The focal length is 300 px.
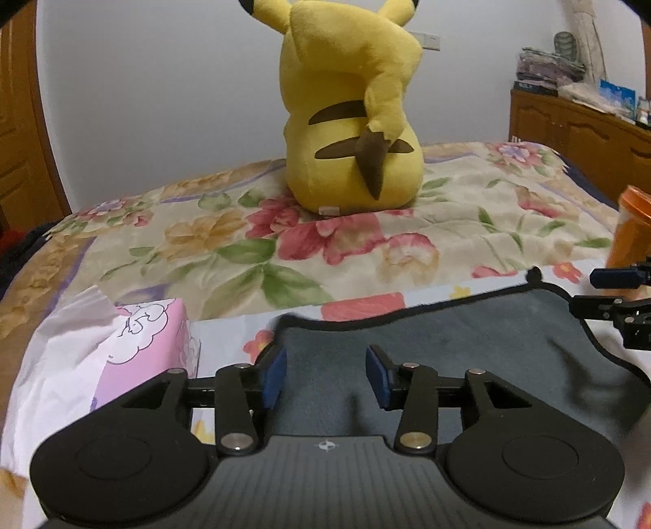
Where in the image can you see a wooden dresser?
(582, 134)

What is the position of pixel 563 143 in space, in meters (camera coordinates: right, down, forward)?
(1.170, -0.689, 1.051)

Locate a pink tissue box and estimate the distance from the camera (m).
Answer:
(134, 346), 0.162 m

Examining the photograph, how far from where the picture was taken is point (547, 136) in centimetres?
114.1

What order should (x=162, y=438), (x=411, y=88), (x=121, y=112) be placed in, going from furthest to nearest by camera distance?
(x=411, y=88), (x=121, y=112), (x=162, y=438)

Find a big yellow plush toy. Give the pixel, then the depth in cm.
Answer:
(349,121), 38.9 cm

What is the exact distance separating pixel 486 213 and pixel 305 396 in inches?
16.69

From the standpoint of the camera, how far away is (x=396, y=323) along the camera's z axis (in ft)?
0.789

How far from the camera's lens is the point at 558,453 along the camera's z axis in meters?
0.044

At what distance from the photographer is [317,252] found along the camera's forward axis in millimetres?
385

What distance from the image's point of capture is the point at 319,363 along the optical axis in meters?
0.212

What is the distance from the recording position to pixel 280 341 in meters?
0.232

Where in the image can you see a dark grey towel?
(467, 337)

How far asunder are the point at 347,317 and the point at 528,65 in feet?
6.054

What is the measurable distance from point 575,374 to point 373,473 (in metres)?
0.220

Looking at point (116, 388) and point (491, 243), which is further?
point (491, 243)

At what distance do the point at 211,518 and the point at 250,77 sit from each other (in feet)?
4.767

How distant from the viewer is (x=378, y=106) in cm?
35.0

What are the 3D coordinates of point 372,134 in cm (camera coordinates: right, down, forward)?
(5.8, -19.5, 36.6)

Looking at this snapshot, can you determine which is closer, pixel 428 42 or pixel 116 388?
pixel 116 388

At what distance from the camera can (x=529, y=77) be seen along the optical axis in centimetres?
111.1
